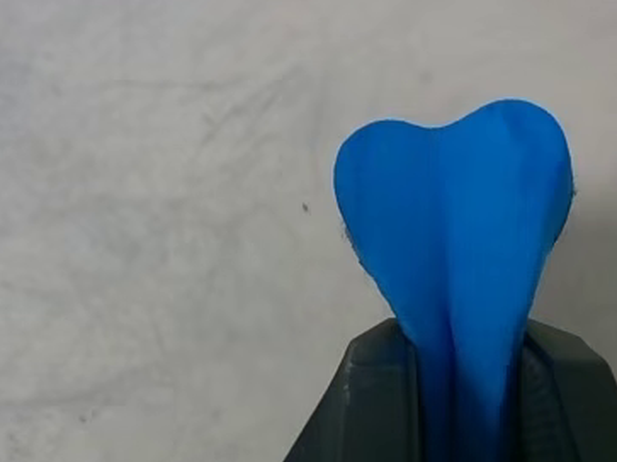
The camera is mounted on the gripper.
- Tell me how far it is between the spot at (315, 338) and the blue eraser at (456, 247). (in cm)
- 5.9 cm
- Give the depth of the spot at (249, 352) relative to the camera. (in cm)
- 14.1 cm
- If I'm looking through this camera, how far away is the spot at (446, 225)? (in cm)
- 9.0 cm
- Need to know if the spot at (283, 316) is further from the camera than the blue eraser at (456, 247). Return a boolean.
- true
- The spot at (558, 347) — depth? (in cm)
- 7.7 cm
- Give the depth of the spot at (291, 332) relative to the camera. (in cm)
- 14.2 cm
